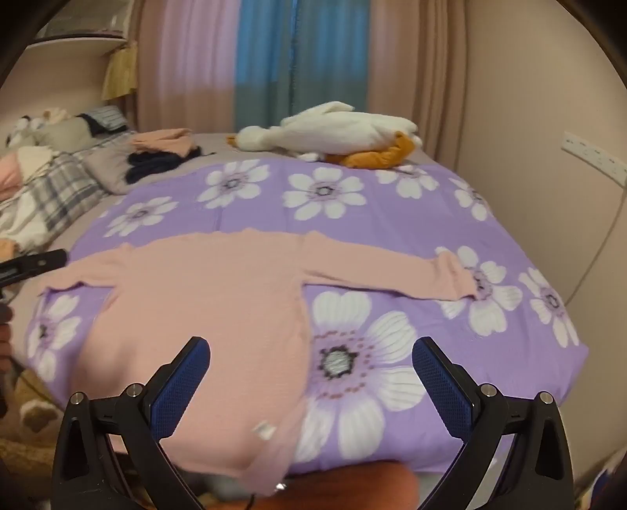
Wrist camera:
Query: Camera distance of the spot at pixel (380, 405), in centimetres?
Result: around 23.2 centimetres
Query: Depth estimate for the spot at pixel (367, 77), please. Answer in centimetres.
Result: around 108.8 centimetres
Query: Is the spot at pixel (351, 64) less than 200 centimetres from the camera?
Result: yes
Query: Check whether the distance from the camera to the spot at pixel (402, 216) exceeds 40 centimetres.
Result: yes
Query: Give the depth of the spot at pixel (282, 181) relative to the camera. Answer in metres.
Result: around 0.661 metres
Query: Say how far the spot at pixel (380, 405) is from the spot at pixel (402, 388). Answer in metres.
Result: around 0.036 metres
